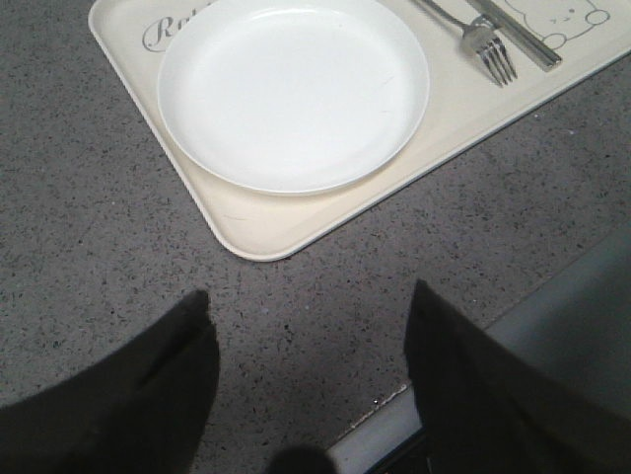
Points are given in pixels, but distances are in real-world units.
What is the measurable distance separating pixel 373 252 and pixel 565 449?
0.758 ft

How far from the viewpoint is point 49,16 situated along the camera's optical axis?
39.3cm

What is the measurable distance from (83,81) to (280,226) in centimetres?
19.3

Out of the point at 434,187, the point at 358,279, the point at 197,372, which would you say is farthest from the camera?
the point at 434,187

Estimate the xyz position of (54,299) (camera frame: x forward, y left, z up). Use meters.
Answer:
(0.285, 0.153, -0.049)

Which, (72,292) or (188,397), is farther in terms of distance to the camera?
(72,292)

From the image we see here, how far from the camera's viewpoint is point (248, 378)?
262 millimetres

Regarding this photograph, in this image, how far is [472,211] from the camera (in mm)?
305

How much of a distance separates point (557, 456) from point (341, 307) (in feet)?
0.71

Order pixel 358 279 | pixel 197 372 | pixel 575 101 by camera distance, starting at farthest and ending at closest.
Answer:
pixel 575 101 → pixel 358 279 → pixel 197 372

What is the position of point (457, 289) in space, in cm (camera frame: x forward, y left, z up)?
(28.2, -8.3, -4.3)

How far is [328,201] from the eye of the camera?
1.010 ft

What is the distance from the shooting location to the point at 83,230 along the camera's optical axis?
0.30 m

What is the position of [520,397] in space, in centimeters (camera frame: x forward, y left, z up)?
(7.5, -3.1, -2.8)

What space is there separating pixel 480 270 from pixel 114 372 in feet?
0.81

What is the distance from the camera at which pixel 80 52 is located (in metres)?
0.37

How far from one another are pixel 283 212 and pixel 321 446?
0.14 metres

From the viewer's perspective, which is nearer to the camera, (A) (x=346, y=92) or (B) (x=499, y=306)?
(B) (x=499, y=306)

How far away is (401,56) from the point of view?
1.149ft

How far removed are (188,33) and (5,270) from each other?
0.20 m

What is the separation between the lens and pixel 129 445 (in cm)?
7.4

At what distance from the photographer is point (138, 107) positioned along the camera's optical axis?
34.8 cm

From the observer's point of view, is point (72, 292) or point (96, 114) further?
point (96, 114)
